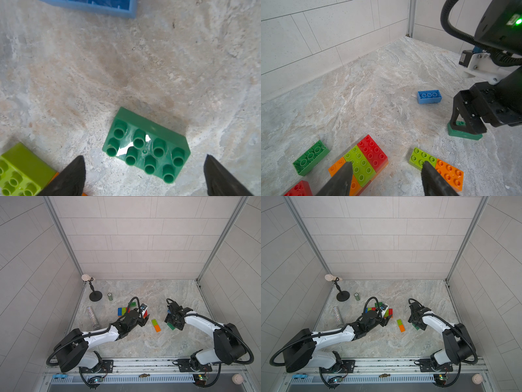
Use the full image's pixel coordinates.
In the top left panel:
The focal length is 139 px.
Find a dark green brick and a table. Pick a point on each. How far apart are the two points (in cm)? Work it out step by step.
Dark green brick: pixel (146, 148), depth ~ 10.8 cm
Table: pixel (251, 57), depth ~ 10.5 cm
Difference in the image plane ~ 10.3 cm
Depth difference = 10.8 - 10.5 = 0.3 cm
Total distance = sqrt(difference in the image plane**2 + depth difference**2) = sqrt(10.3**2 + 0.3**2) = 10.3 cm
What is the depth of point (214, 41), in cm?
10.5
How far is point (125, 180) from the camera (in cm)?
14.1
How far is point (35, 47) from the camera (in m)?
0.12
